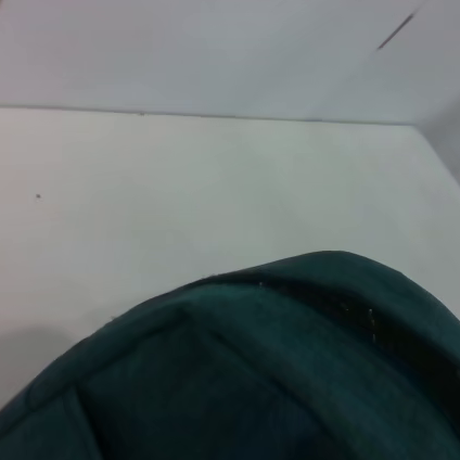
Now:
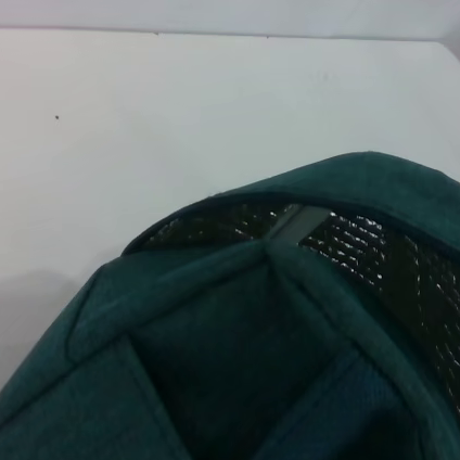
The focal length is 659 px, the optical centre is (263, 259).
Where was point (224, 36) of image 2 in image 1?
[208, 117]
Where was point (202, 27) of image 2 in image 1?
[188, 109]
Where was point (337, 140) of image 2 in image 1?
[310, 220]
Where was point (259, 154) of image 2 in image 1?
[234, 233]
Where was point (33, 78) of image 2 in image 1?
[22, 156]
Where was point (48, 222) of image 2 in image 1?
[25, 299]
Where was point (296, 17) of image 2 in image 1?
[278, 103]
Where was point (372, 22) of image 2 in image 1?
[350, 107]
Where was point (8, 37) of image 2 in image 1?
[1, 115]
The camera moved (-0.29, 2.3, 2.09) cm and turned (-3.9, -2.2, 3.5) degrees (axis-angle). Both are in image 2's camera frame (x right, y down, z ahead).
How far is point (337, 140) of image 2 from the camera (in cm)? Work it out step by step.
In image 1: (310, 220)
Lens distortion: small
With the camera's turn undone = (310, 220) rotated by (3.9, 2.2, -3.5) degrees = (332, 171)
Shift in y = 171 - 140 = 31 px
Pixels from centre = 171 - 259 = -88 px
Depth = (focal length * move down - pixels from centre * move ahead) / shift = (659 * 2.3 - (-88) * 2.09) / 31 = (1515.7 - (-183.92)) / 31 = 1699.62 / 31 = 54.8 cm
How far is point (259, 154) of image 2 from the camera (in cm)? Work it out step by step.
In image 1: (234, 233)
Lens distortion: small
With the camera's turn undone = (234, 233) rotated by (3.9, 2.2, -3.5) degrees = (256, 189)
Shift in y = 189 - 154 = 35 px
Pixels from centre = 189 - 259 = -70 px
Depth = (focal length * move down - pixels from centre * move ahead) / shift = (659 * 2.3 - (-70) * 2.09) / 35 = (1515.7 - (-146.3)) / 35 = 1662 / 35 = 47.5 cm
